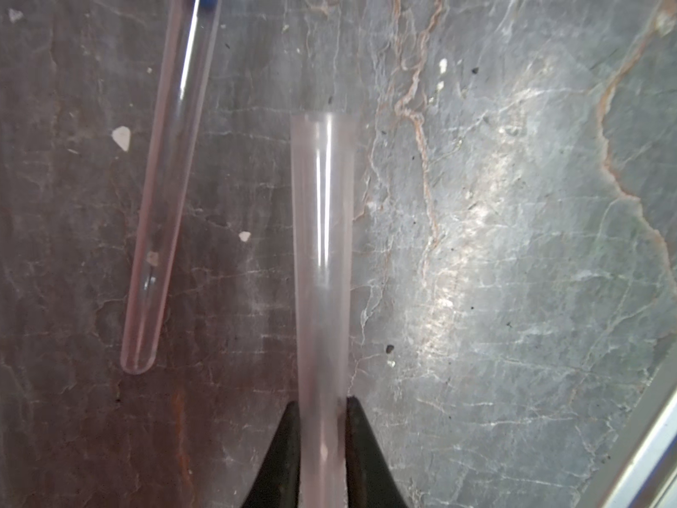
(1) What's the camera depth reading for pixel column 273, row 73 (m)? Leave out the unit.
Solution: 0.11
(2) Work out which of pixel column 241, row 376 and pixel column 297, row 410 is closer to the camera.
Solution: pixel column 297, row 410
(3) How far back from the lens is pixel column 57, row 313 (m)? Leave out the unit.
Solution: 0.13
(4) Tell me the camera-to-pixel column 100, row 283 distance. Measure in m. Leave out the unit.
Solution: 0.13
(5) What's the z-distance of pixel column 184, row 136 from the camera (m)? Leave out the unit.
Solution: 0.11
